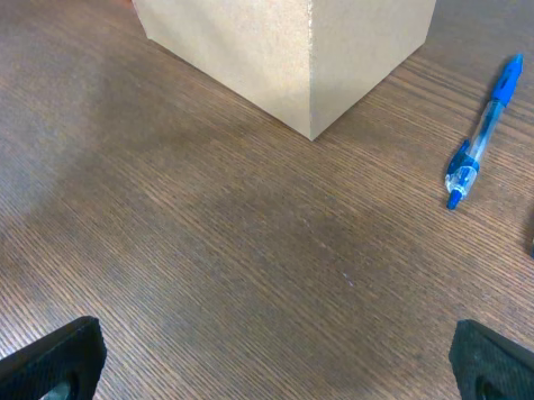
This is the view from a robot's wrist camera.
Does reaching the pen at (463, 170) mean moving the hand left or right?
The pen at (463, 170)? right.
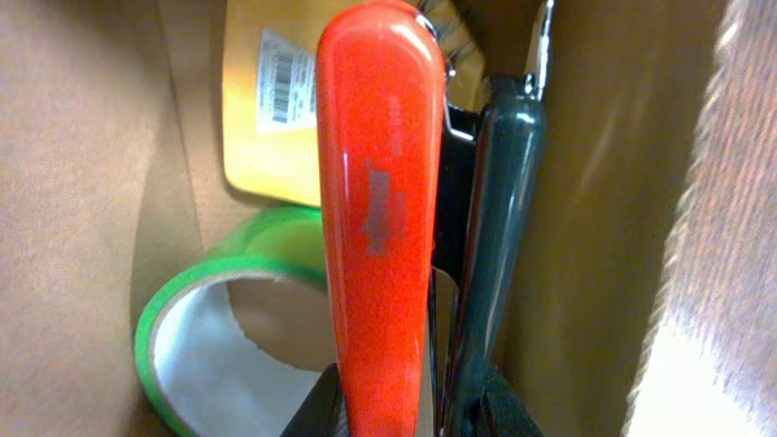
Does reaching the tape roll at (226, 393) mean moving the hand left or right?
The tape roll at (226, 393)? left.
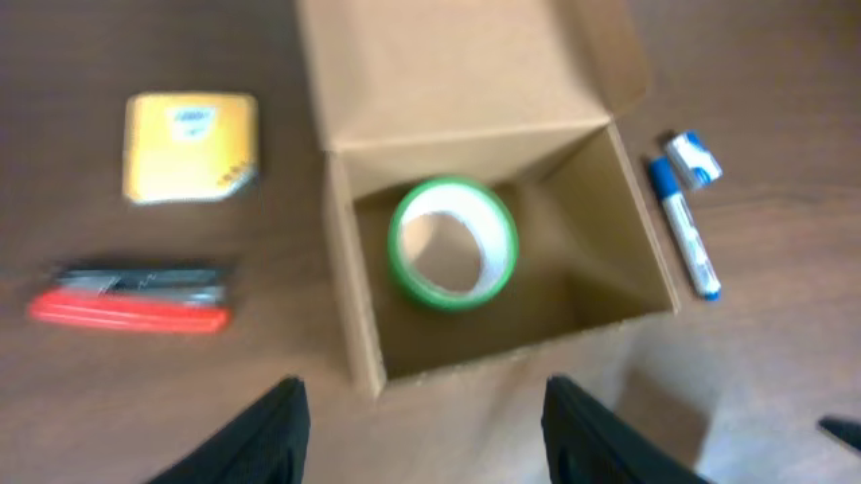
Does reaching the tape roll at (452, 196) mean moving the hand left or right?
The tape roll at (452, 196)? right.
